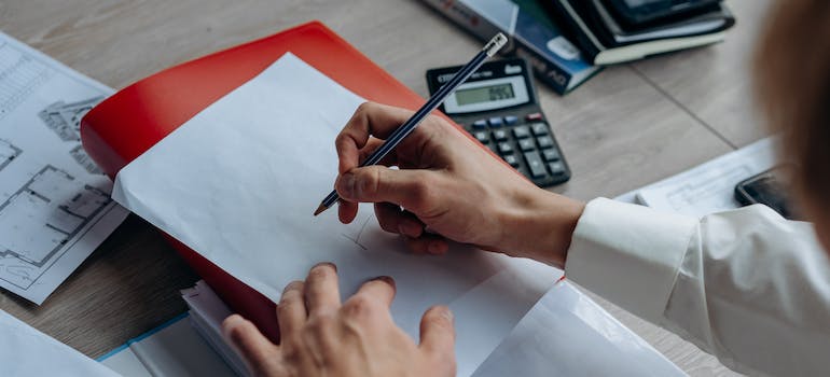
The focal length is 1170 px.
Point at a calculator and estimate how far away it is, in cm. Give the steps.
Location: (506, 117)
Edge pixels: (456, 67), (566, 180)
Apparent span = sqrt((566 - 456)^2 + (180 - 67)^2) = 158 px
Real span ≈ 13.3 cm
Depth = focal length * real span / apparent span = 1170 * 13.3 / 158 = 98.5 cm
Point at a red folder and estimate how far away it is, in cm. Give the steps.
Location: (207, 86)
Edge pixels: (110, 177), (356, 51)
Apparent span = sqrt((356 - 110)^2 + (177 - 51)^2) = 276 px
Real span ≈ 21.5 cm
Depth = focal length * real span / apparent span = 1170 * 21.5 / 276 = 91.1 cm
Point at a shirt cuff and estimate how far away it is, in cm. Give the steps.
Location: (628, 254)
Edge pixels: (571, 239), (678, 268)
Apparent span = sqrt((678 - 571)^2 + (268 - 239)^2) = 111 px
Real span ≈ 8.0 cm
Depth = focal length * real span / apparent span = 1170 * 8.0 / 111 = 84.3 cm
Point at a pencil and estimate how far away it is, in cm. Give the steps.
Location: (424, 112)
Edge pixels: (314, 213), (503, 35)
Apparent span = sqrt((503 - 314)^2 + (213 - 35)^2) = 260 px
Real span ≈ 18.5 cm
Depth = focal length * real span / apparent span = 1170 * 18.5 / 260 = 83.2 cm
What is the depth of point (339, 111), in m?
0.919
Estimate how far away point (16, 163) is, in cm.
90.0
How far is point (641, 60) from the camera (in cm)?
109.0
